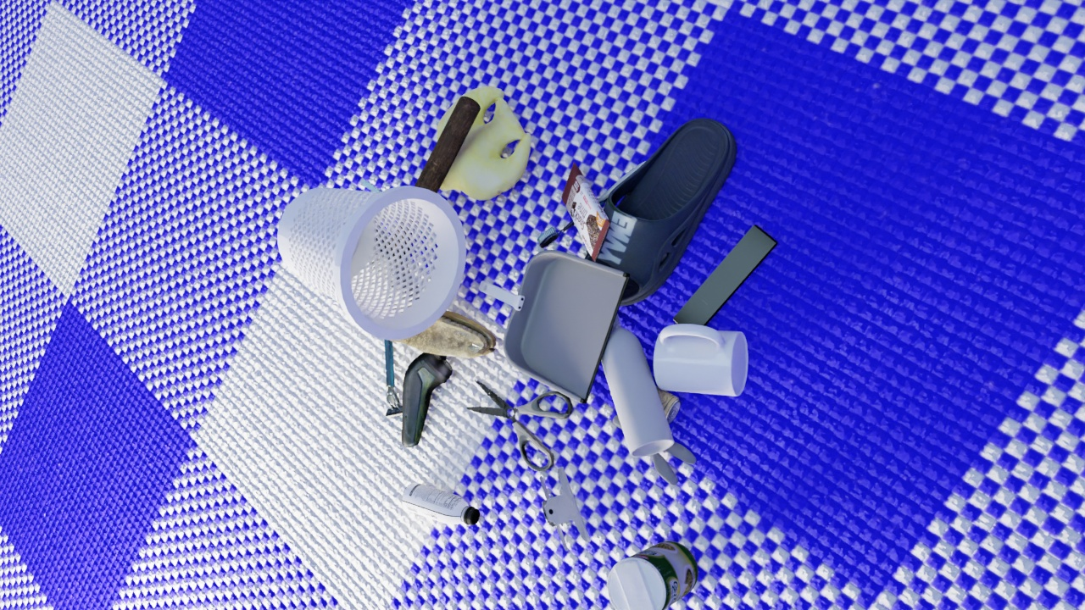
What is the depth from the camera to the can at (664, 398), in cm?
95.2
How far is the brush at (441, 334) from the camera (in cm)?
107.1
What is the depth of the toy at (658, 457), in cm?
94.8
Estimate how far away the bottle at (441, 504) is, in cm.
108.1
